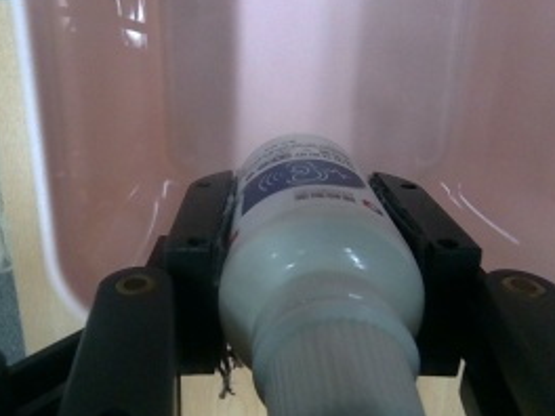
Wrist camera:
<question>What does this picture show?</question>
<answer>A black gripper holds a white bottle with a blue and white label over a pink plastic bin on a light wooden surface.</answer>
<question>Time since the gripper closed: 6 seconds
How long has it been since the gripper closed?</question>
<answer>6 seconds</answer>
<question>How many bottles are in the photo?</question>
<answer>There is one bottle.</answer>
<question>need distance the point at (389, 141) to the little white bottle at pixel (314, 255)
Use a full sentence.</question>
<answer>The point at (389, 141) and the little white bottle at pixel (314, 255) are 17.7 cm apart.</answer>
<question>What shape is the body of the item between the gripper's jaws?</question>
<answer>It is a cylinder with rounded shoulders.</answer>
